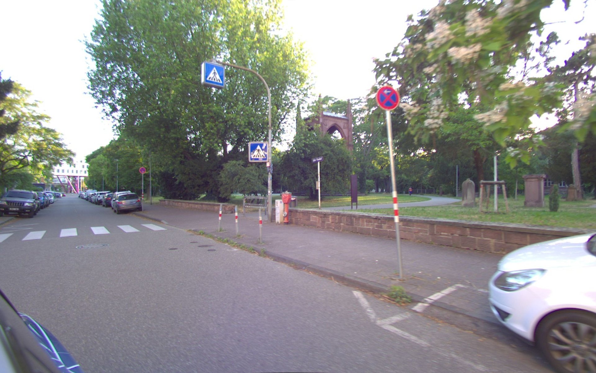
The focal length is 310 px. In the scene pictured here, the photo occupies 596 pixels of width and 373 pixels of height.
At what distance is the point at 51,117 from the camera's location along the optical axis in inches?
1445

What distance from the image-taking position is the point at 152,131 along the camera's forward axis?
974 inches

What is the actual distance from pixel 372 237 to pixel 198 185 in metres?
18.3

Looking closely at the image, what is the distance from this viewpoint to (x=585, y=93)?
3.04 m

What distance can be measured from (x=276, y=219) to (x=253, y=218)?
8.47ft

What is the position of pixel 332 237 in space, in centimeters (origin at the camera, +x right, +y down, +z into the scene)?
(117, 148, 920)

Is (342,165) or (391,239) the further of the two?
(342,165)

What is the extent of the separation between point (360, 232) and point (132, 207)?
770 inches

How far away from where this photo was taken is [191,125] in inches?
998

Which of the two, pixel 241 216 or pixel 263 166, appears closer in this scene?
pixel 241 216

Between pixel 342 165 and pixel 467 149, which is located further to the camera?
pixel 342 165

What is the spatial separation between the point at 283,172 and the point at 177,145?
10113mm

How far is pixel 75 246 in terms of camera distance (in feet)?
28.3

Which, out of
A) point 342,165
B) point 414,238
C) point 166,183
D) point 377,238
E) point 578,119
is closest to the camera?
point 578,119

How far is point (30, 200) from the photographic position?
799 inches

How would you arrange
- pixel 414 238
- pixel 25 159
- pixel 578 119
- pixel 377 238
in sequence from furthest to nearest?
pixel 25 159 → pixel 377 238 → pixel 414 238 → pixel 578 119

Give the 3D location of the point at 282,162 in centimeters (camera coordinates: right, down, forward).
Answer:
(-100, -201, 2747)

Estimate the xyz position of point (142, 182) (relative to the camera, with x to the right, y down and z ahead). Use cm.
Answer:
(-2238, -35, 4584)

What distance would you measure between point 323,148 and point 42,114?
35.2 m

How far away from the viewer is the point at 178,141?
83.8 ft

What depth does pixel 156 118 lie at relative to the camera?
2304 centimetres

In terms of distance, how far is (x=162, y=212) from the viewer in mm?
22305

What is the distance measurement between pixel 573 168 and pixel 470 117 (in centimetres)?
3151
